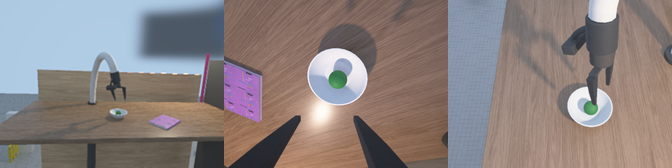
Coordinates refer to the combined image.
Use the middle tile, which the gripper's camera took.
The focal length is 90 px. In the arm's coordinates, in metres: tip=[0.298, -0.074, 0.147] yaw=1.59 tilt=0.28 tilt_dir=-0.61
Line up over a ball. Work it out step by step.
Ball: at (337, 79)
Going straight down, the gripper lands at: (336, 88)
Error right in the image ~ 0.004 m
Error up in the image ~ 0.028 m
Image right, in the arm's axes = (cos(yaw), sin(yaw)) = (cos(1.59), sin(1.59)) = (-0.019, 1.000)
Image up, in the arm's axes = (-sin(yaw), cos(yaw)) = (-1.000, -0.019)
Move = error right * image right + error up * image up = 0.004 * (-0.019, 1.000) + 0.028 * (-1.000, -0.019) = (-0.028, 0.003) m
Goal = tip + move = (0.298, -0.074) + (-0.028, 0.003) = (0.270, -0.071) m
Length of the move = sqrt((-0.028)**2 + 0.003**2) = 0.028 m
Lined up before the move (within 0.02 m)? 0.028 >= 0.02, so no
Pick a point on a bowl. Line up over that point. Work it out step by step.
Bowl: at (331, 64)
Going straight down, the gripper lands at: (336, 88)
Error right in the image ~ -0.017 m
Error up in the image ~ 0.049 m
Image right, in the arm's axes = (cos(yaw), sin(yaw)) = (cos(1.59), sin(1.59)) = (-0.019, 1.000)
Image up, in the arm's axes = (-sin(yaw), cos(yaw)) = (-1.000, -0.019)
Move = error right * image right + error up * image up = -0.017 * (-0.019, 1.000) + 0.049 * (-1.000, -0.019) = (-0.049, -0.018) m
Goal = tip + move = (0.298, -0.074) + (-0.049, -0.018) = (0.249, -0.092) m
Length of the move = sqrt((-0.049)**2 + (-0.018)**2) = 0.052 m
Lined up before the move (within 0.02 m)? 0.052 >= 0.02, so no
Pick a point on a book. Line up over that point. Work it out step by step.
Book: at (243, 91)
Going straight down, the gripper lands at: (336, 88)
Error right in the image ~ -0.304 m
Error up in the image ~ -0.048 m
Image right, in the arm's axes = (cos(yaw), sin(yaw)) = (cos(1.59), sin(1.59)) = (-0.019, 1.000)
Image up, in the arm's axes = (-sin(yaw), cos(yaw)) = (-1.000, -0.019)
Move = error right * image right + error up * image up = -0.304 * (-0.019, 1.000) + (-0.048) * (-1.000, -0.019) = (0.054, -0.303) m
Goal = tip + move = (0.298, -0.074) + (0.054, -0.303) = (0.352, -0.377) m
Length of the move = sqrt(0.054**2 + (-0.303)**2) = 0.308 m
Lined up before the move (within 0.02 m)? 0.308 >= 0.02, so no
